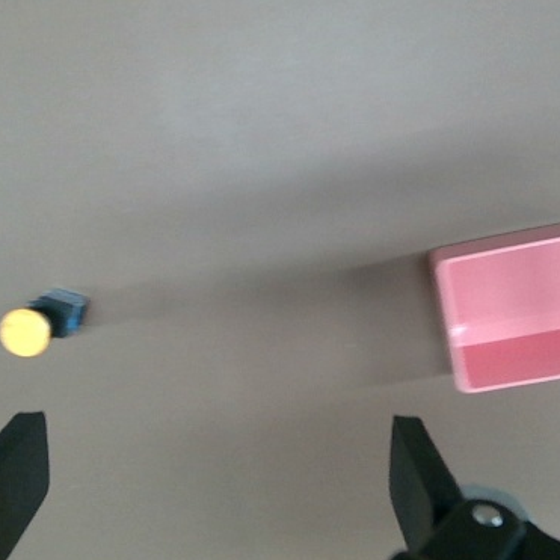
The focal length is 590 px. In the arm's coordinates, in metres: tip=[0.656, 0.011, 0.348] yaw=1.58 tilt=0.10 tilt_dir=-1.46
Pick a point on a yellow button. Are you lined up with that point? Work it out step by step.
Yellow button: at (26, 332)
Spot straight below the gripper: (286, 235)
Gap right in the image ~ -0.202 m
Gap up in the image ~ -0.066 m
Image right, in the arm's axes = (cos(yaw), sin(yaw)) = (cos(1.58), sin(1.58)) = (-0.009, 1.000)
Image up, in the arm's axes = (-sin(yaw), cos(yaw)) = (-1.000, -0.009)
Move = gap right * image right + gap up * image up = -0.202 * (-0.009, 1.000) + (-0.066) * (-1.000, -0.009) = (0.068, -0.201) m
Target = tip + move = (0.656, 0.011) + (0.068, -0.201) = (0.724, -0.190) m
Length of the move = sqrt(0.068**2 + (-0.201)**2) = 0.212 m
Lined up (within 0.02 m)? 0.212 >= 0.02, so no
